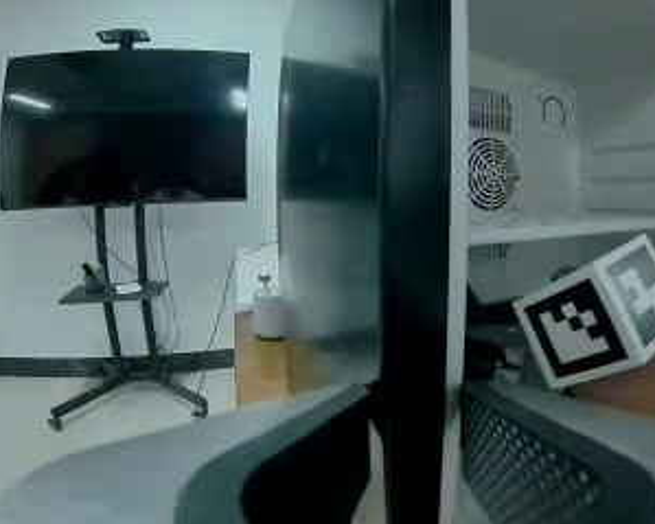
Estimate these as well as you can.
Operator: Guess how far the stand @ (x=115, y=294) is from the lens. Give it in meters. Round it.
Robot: 1.48 m.
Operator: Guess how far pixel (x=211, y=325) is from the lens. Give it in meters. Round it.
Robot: 1.98 m.
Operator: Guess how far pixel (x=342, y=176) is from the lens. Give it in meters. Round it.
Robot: 0.13 m.
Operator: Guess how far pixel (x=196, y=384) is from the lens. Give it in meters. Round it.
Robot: 1.89 m.
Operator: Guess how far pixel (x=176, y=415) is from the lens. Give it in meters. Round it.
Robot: 1.62 m.
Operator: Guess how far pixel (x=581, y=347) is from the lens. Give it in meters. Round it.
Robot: 0.15 m.
